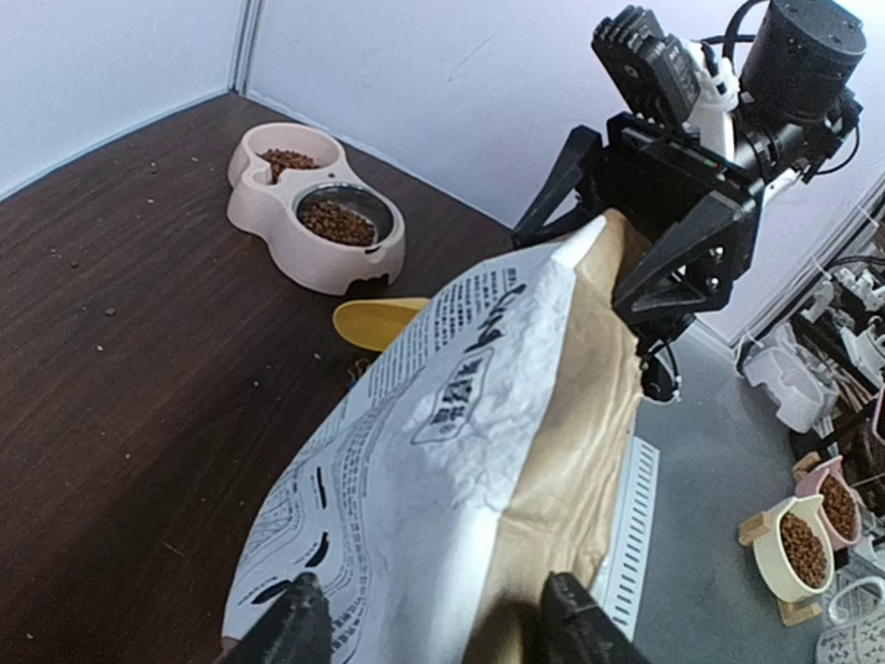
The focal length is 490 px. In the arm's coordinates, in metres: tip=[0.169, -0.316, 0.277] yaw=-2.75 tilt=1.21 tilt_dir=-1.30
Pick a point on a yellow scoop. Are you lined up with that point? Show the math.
Yellow scoop: pixel (368, 324)
Spot straight below the gripper: (433, 599)
Error right in the image ~ 0.009 m (measured parallel to the ground, though from here the point appears left of the landing spot)
Error up in the image ~ 0.305 m
Image right, in the arm's axes = (cos(yaw), sin(yaw)) = (cos(-2.75), sin(-2.75)) = (-0.924, -0.382)
Image up, in the arm's axes = (-sin(yaw), cos(yaw)) = (0.382, -0.924)
Move = error right * image right + error up * image up = 0.009 * (-0.924, -0.382) + 0.305 * (0.382, -0.924) = (0.108, -0.285) m
Goal = tip + move = (0.169, -0.316) + (0.108, -0.285) = (0.277, -0.601) m
Length of the move = sqrt(0.108**2 + (-0.285)**2) = 0.305 m
Lined up (within 0.02 m)? 0.305 >= 0.02, so no
